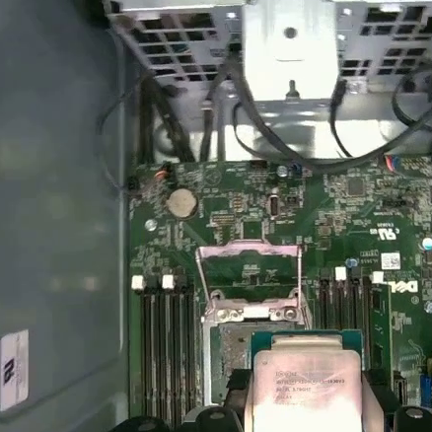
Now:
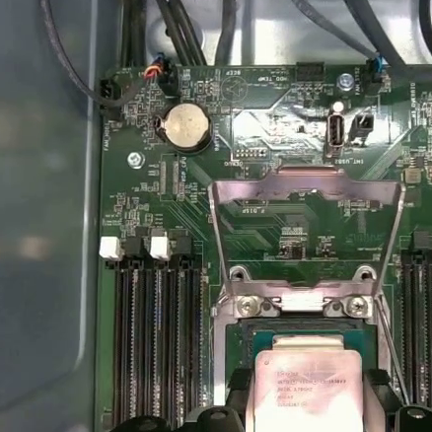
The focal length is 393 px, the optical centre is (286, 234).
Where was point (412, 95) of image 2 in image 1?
[325, 178]
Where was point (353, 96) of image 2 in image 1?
[287, 179]
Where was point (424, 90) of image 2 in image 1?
[332, 174]
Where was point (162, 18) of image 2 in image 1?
[164, 126]
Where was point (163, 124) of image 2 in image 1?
[167, 203]
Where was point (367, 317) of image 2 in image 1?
[297, 320]
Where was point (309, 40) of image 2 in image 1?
[261, 140]
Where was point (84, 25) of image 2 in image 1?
[116, 143]
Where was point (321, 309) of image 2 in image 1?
[268, 316]
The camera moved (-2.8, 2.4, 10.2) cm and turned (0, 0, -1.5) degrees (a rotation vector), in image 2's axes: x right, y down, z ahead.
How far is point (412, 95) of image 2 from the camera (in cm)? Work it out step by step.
Match in image 1: (325, 178)
Lens distortion: small
Without the rotation = (325, 178) rotated by (0, 0, 1.5) degrees = (326, 179)
Shift in x = 326 - 412 = -86 px
Pixels from centre = 326 - 286 = 40 px
Depth = (focal length · move right - pixels from centre · move ahead) / shift = (393 · (-2.8) - 40 · 10.2) / (-86) = (-1100.4 - 408) / (-86) = -1508.4 / (-86) = 17.5 cm
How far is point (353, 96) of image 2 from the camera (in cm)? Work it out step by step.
Match in image 1: (287, 179)
Lens distortion: small
Without the rotation = (287, 179) rotated by (0, 0, 1.5) degrees = (288, 179)
Shift in y = 179 - 96 = 83 px
Pixels from centre = 179 - 234 = -55 px
Depth = (focal length · move down - pixels from centre · move ahead) / shift = (393 · 2.4 - (-55) · 10.2) / 83 = (943.2 - (-561)) / 83 = 1504.2 / 83 = 18.1 cm
